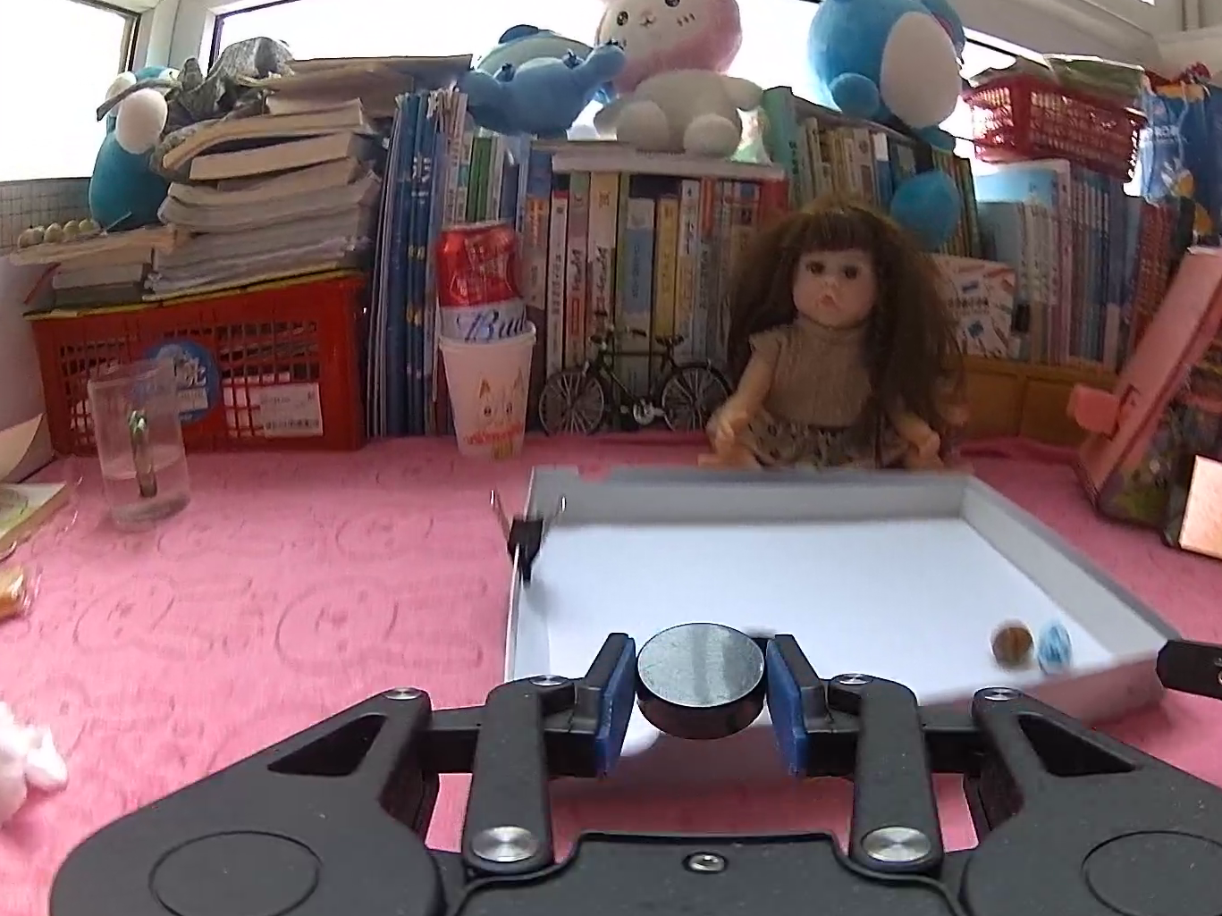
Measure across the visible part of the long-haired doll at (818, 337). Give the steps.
True size ≈ 19.2 cm
Opposite edges: (730, 326), (960, 356)
Size in pixels = sqrt((960 - 730)^2 + (356 - 326)^2) = 232 px
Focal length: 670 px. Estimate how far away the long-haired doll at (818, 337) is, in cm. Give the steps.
Distance from the camera = focal length * true size / size in pixels = 670 * 19.2 / 232 = 55.4 cm
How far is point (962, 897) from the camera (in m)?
0.051
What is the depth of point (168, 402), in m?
0.348
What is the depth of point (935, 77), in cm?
57.4
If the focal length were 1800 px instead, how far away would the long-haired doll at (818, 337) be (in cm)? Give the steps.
Distance from the camera = focal length * true size / size in pixels = 1800 * 19.2 / 232 = 149.0 cm
